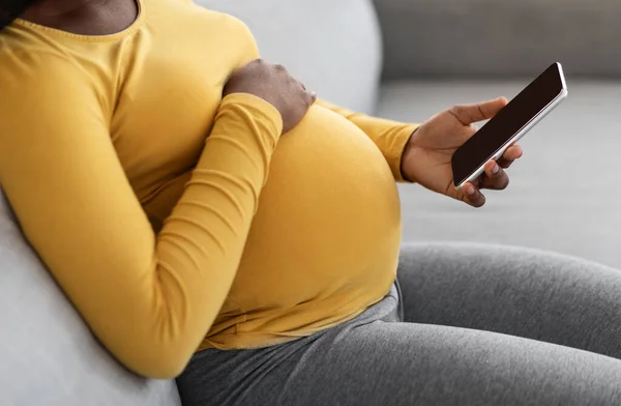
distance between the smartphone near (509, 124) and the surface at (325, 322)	26 cm
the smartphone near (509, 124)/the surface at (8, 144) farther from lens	the smartphone near (509, 124)
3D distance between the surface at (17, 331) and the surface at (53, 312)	4 cm
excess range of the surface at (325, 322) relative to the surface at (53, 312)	16 cm
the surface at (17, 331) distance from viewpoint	92 cm
